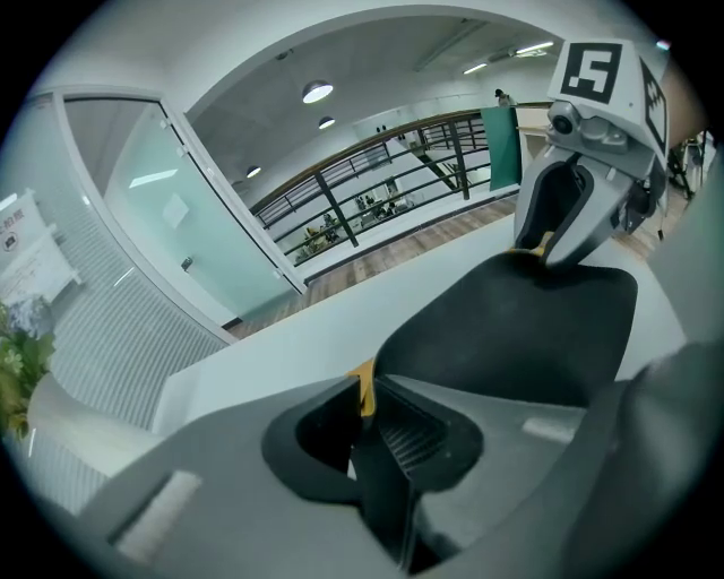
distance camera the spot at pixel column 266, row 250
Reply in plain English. The spot at pixel column 266, row 250 is at a depth of 1.41m.
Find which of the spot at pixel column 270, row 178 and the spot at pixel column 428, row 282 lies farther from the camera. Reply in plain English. Of the spot at pixel column 270, row 178 and the spot at pixel column 428, row 282, the more distant from the viewpoint is the spot at pixel column 270, row 178.
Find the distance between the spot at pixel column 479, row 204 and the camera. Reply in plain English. The camera is separated from the spot at pixel column 479, row 204 by 1.52m.
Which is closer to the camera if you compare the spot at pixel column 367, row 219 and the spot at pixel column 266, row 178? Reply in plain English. In the comparison between the spot at pixel column 367, row 219 and the spot at pixel column 266, row 178, the closer to the camera is the spot at pixel column 367, row 219.
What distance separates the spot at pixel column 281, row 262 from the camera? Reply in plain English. From the lens, the spot at pixel column 281, row 262 is about 1.54m away.
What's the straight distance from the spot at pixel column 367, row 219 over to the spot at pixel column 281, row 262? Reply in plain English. Straight-line distance, the spot at pixel column 367, row 219 to the spot at pixel column 281, row 262: 1.14m.
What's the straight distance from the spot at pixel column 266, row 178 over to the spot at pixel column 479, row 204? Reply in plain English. The distance of the spot at pixel column 266, row 178 from the spot at pixel column 479, row 204 is about 5.29m.
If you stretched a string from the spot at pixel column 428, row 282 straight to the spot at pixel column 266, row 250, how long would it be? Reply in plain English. distance from the spot at pixel column 428, row 282 to the spot at pixel column 266, row 250 is roughly 1.60m
